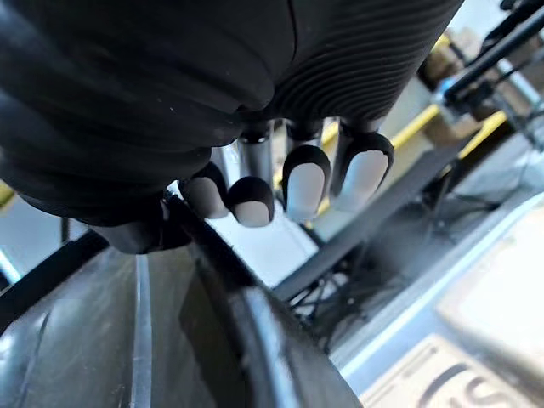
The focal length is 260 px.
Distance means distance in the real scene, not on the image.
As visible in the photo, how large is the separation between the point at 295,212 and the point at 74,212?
80mm

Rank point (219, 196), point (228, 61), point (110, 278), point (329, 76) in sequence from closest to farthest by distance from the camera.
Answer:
point (228, 61) → point (329, 76) → point (219, 196) → point (110, 278)

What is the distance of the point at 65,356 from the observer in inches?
4.62

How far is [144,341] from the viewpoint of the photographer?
8.7cm

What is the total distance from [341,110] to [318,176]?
27 mm

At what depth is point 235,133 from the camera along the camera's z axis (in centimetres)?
7.2

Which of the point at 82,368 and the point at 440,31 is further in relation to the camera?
the point at 82,368

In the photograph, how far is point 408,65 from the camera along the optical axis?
0.068 m

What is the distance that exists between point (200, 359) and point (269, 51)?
0.242ft

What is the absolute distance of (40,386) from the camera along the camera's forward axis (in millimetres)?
110

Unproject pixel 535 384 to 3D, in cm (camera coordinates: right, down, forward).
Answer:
(18.5, 11.7, 16.9)

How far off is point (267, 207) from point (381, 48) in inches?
2.62

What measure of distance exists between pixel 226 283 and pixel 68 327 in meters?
0.121

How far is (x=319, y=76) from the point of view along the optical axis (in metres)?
0.071

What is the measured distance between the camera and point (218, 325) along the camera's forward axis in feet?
0.208

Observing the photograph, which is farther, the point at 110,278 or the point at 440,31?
the point at 110,278

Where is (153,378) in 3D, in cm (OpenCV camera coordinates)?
(-3.4, 4.9, 7.6)

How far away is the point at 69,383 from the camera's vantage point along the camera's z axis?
105 mm

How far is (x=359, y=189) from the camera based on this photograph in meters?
0.114

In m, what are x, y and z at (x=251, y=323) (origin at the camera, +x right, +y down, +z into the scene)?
(-0.003, 0.025, 0.058)

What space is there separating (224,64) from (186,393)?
0.253 feet

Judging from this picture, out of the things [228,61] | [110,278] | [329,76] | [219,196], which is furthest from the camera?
[110,278]

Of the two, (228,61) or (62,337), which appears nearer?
(228,61)
